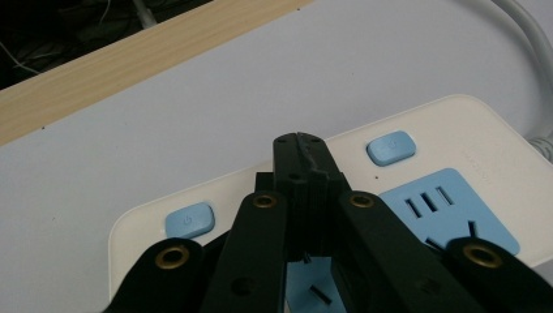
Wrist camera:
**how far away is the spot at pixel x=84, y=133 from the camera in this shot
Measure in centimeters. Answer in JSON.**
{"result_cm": 17.6}

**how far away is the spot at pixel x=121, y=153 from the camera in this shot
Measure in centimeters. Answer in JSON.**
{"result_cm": 16.4}

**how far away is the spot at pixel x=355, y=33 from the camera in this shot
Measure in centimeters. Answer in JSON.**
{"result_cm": 19.8}

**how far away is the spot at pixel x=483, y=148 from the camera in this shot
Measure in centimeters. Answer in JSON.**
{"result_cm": 10.9}

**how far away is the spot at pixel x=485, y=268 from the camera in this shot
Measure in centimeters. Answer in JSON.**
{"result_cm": 5.4}

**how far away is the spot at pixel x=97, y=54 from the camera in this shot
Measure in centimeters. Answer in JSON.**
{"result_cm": 25.4}

